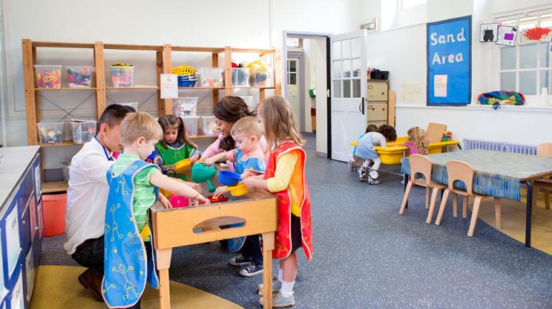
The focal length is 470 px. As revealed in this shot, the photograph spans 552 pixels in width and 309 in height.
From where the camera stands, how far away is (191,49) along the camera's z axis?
19.8 feet

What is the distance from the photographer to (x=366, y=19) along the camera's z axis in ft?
26.4

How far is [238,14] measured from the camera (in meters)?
6.80

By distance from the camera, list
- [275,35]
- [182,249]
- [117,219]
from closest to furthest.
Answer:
1. [117,219]
2. [182,249]
3. [275,35]

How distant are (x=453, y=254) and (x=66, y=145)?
4230 millimetres

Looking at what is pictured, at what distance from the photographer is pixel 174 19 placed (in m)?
6.34

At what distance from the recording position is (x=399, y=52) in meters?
7.42

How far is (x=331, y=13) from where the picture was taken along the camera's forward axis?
7723 millimetres

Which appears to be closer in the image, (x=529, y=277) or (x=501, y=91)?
(x=529, y=277)

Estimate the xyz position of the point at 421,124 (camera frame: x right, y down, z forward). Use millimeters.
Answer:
(2169, -445, 7051)

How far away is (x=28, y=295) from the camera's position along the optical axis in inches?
97.4

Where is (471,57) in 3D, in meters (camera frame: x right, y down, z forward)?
(2.57, -1.28, 6.24)

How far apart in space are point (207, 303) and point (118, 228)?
2.61 ft

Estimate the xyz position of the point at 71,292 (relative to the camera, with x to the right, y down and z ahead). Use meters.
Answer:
(-1.28, 0.86, 2.96)

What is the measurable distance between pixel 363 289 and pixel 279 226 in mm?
763

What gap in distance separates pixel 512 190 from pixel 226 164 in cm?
214

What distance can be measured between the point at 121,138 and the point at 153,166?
0.24 m

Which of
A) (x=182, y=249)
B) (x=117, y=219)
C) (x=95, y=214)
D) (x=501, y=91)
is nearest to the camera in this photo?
(x=117, y=219)

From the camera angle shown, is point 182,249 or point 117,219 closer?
point 117,219

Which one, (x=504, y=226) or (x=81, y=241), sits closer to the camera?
(x=81, y=241)

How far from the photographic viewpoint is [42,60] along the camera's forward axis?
5609 millimetres

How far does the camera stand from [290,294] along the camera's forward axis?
2.67 meters

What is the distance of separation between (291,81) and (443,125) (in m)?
6.21
